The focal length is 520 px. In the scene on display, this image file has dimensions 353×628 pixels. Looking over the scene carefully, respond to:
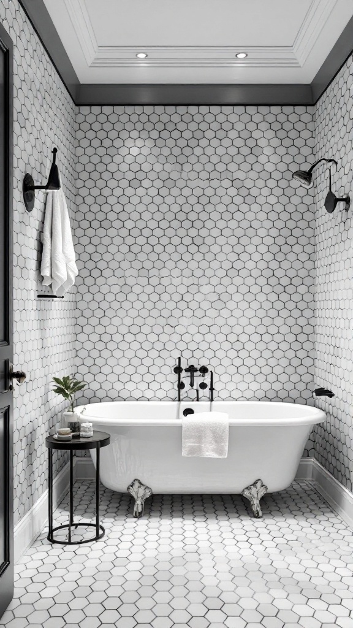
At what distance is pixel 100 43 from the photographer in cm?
351

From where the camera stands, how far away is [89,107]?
406cm

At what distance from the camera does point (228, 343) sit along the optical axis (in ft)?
13.3

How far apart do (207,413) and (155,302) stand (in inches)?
44.7

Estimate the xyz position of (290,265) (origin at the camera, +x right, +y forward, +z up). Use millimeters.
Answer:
(890, 4070, 381)

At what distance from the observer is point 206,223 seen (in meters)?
4.05

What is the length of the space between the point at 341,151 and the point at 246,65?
96 centimetres

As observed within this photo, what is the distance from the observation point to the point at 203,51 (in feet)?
11.6

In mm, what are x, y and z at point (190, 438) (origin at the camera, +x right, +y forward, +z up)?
(83, 3141, -753)

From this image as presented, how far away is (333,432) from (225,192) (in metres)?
1.95

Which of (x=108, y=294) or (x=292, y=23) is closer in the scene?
(x=292, y=23)

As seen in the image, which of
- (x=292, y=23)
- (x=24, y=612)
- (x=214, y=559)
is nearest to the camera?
(x=24, y=612)

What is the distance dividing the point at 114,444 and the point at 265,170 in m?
2.36

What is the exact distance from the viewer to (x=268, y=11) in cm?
312

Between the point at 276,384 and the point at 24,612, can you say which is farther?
the point at 276,384

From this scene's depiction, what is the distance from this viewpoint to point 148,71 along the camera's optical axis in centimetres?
378

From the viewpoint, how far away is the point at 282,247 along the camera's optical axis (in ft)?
13.4

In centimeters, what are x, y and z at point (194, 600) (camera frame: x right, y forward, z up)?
(8, 227, -125)

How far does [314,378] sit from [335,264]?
979mm

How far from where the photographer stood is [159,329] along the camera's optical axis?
405 centimetres

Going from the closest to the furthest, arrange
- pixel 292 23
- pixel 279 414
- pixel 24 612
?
pixel 24 612, pixel 292 23, pixel 279 414

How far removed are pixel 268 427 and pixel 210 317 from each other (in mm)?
1140

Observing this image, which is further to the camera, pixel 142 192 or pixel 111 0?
pixel 142 192
